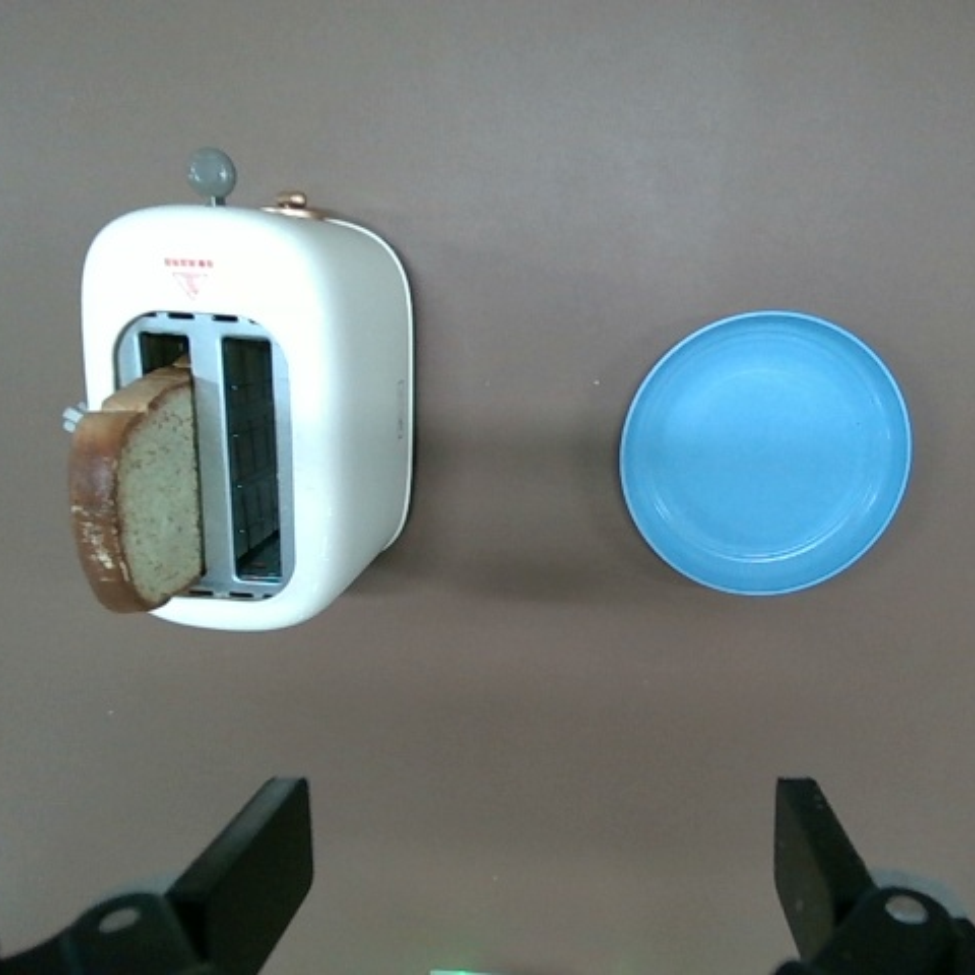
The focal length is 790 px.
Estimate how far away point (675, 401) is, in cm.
54.5
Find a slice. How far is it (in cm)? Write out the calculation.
Position in the image: (135, 482)
Opposite edges: (127, 386), (143, 611)
Size in pixels = sqrt((143 - 127)**2 + (611 - 386)**2) = 226 px
Real size ~ 10.5 cm
Distance = focal length * real size / size in pixels = 790 * 10.5 / 226 = 36.7 cm
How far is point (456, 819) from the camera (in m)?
0.645
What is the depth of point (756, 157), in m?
0.510
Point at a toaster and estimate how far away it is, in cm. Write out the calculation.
Position in the image: (285, 299)
Opposite edges: (247, 208), (247, 628)
Size in pixels = 628 - 208 = 420 px
Real size ~ 21.8 cm
Distance = focal length * real size / size in pixels = 790 * 21.8 / 420 = 41.0 cm
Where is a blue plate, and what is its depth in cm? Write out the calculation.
Position in the image: (766, 447)
Opposite edges: (620, 452), (911, 452)
Size in pixels = 911 - 620 = 291 px
Real size ~ 19.8 cm
Distance = focal length * real size / size in pixels = 790 * 19.8 / 291 = 53.8 cm
